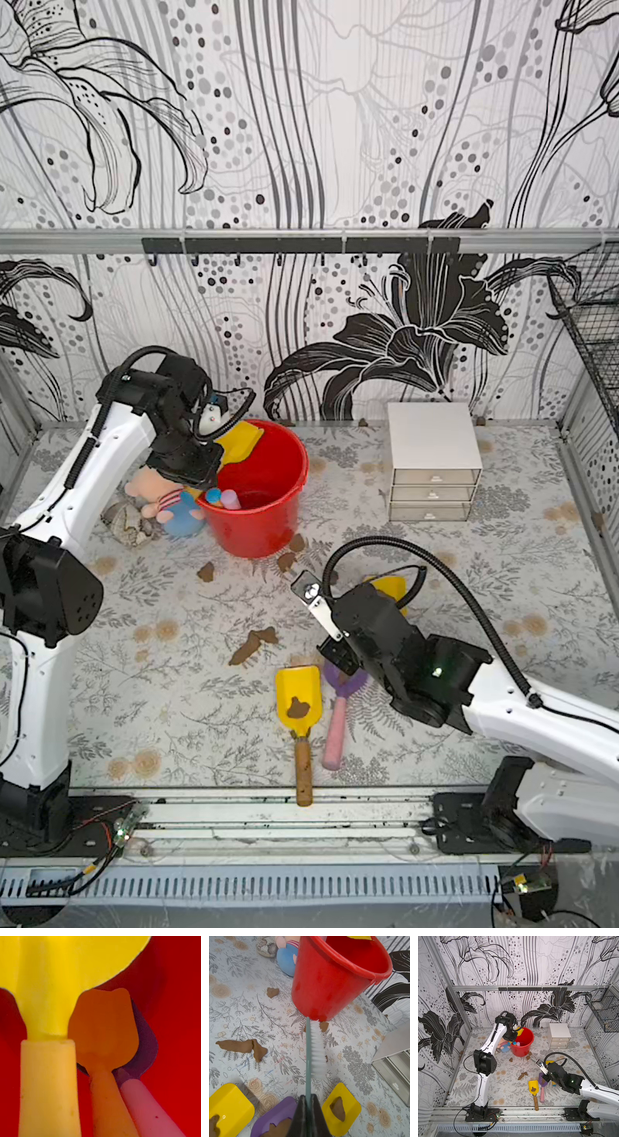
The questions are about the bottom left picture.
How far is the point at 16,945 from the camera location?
87 millimetres

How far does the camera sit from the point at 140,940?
0.10 m

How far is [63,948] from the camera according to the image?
93 millimetres

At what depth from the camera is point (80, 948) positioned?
95mm
